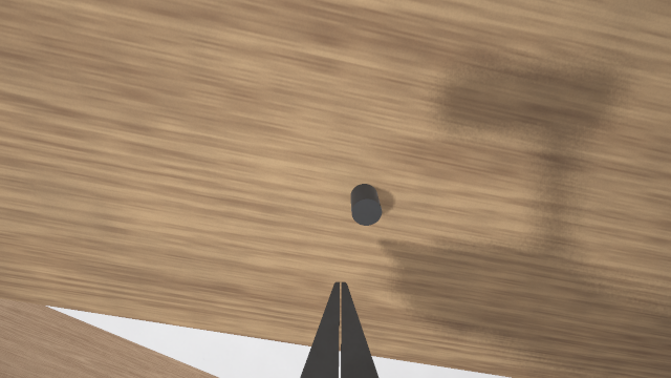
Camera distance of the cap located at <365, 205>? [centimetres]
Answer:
Its depth is about 14.7 centimetres.
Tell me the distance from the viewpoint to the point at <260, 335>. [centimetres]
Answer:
21.7 centimetres.
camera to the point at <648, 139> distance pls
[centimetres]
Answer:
I'd estimate 15.0 centimetres.
